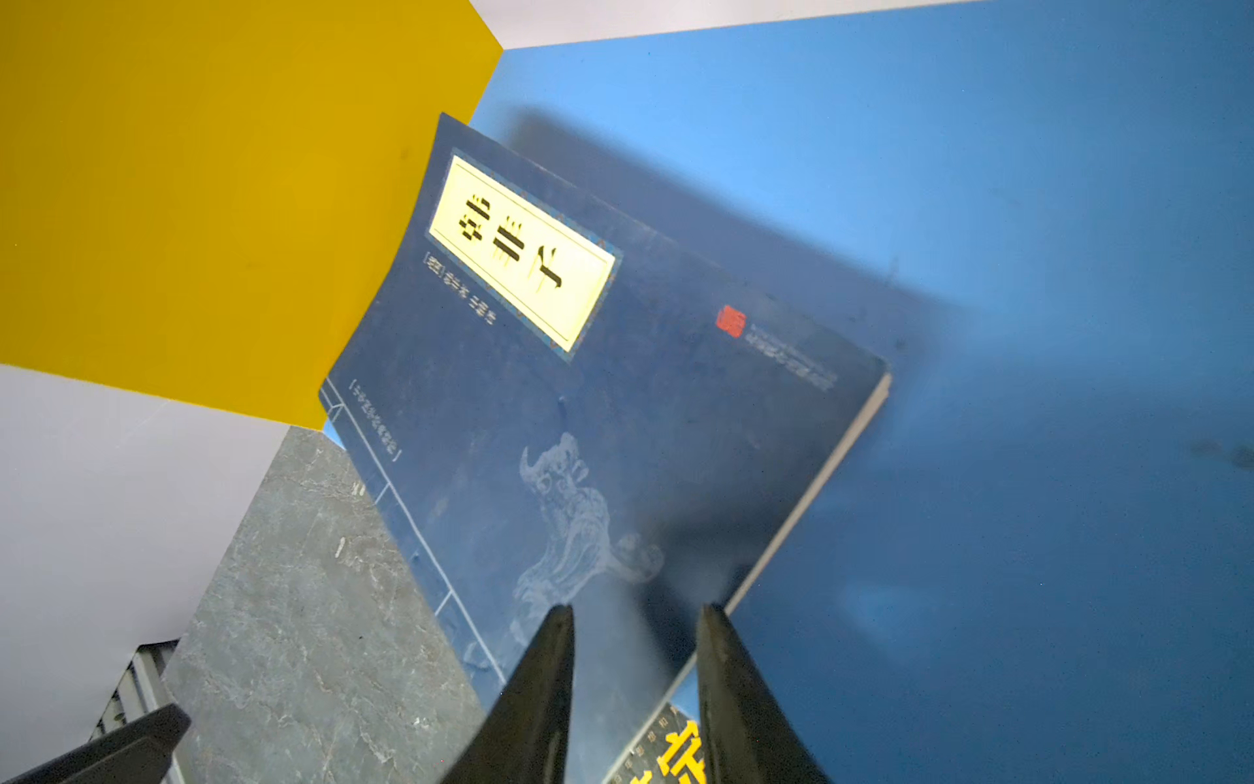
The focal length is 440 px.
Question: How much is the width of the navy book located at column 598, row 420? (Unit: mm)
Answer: It measures about 126 mm.

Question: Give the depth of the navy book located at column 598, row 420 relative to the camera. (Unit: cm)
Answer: Estimated at 12.4 cm.

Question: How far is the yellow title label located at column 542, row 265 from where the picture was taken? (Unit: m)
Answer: Its depth is about 0.144 m.

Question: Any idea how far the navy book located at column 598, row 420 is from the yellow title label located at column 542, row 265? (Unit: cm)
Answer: Somewhere around 5.3 cm.

